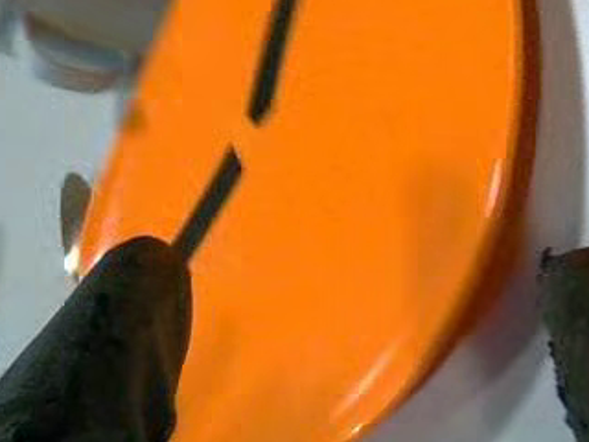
How far does the plate at pixel (x=358, y=98) lie from the point of view of this shot?
A) 52 mm
B) 219 mm
C) 107 mm
D) 25 mm
B
depth check: the spot at (x=359, y=280) beyond the spot at (x=529, y=118)?
A) No
B) Yes
B
Need depth of the spot at (x=470, y=76) from the camera.
A) 302 mm
B) 513 mm
C) 105 mm
D) 178 mm
D
Could you estimate how far the spot at (x=560, y=391) is from the camera?
A) 102 mm
B) 177 mm
C) 308 mm
A
Work out how far the spot at (x=392, y=299) is from the camera's viewpoint.
A) 686 mm
B) 287 mm
C) 185 mm
D) 443 mm
C
Could you estimate how much farther the spot at (x=11, y=273) is from the camera than the spot at (x=505, y=24)?
A) 344 mm
B) 179 mm
A
So how far is the spot at (x=470, y=76) from the spot at (x=392, y=299)?
A) 58 mm
B) 110 mm
C) 401 mm
D) 210 mm
A
Distance from the plate at pixel (x=358, y=98) to the spot at (x=11, y=273)?
A) 767 mm
B) 1593 mm
C) 369 mm
C
